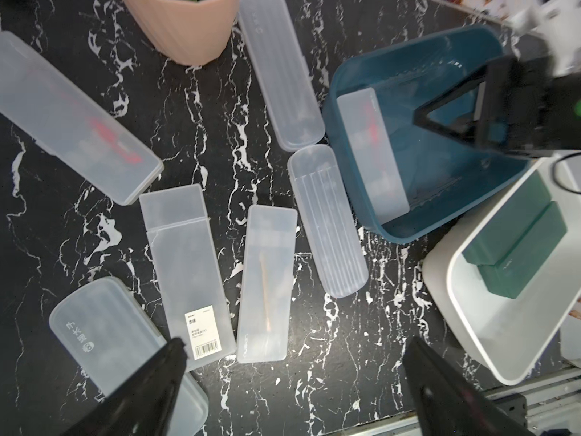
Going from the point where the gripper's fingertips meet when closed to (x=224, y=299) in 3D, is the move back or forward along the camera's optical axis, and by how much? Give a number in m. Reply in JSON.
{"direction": "forward", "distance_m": 0.221}

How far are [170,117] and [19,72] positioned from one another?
144mm

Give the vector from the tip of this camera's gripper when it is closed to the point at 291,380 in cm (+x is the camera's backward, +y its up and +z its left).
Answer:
(-26.8, -17.5, 0.2)

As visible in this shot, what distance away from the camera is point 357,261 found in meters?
0.373

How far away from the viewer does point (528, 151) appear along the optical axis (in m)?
0.196

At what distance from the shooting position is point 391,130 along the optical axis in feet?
1.354

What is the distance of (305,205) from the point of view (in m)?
0.363

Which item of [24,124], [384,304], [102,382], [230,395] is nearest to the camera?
[24,124]

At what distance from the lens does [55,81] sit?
0.273 meters

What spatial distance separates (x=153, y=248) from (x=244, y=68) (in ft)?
0.861

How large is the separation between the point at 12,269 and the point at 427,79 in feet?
2.126

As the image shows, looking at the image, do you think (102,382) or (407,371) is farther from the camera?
(102,382)

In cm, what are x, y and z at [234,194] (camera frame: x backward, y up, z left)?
(-34.6, 3.1, 7.9)

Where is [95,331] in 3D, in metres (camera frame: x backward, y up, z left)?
(-0.284, -0.119, 0.220)

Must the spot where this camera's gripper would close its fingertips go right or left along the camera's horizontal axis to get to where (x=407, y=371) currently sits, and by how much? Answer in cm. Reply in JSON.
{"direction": "right", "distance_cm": 4.4}

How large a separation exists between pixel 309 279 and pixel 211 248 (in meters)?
0.153

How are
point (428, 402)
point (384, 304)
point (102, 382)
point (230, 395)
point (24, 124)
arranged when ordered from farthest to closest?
point (384, 304), point (230, 395), point (102, 382), point (24, 124), point (428, 402)

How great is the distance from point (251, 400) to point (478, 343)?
13.76 inches

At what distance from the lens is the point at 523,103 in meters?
0.186

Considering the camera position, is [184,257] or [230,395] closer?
[184,257]

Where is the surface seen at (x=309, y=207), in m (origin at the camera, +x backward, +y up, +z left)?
(-0.366, 0.015, -0.028)

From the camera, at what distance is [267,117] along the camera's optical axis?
0.360 m

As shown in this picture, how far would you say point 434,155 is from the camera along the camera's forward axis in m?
0.436

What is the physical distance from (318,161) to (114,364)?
13.86 inches

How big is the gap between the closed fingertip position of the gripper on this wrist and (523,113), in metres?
0.240

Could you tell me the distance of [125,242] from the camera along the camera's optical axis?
0.309m
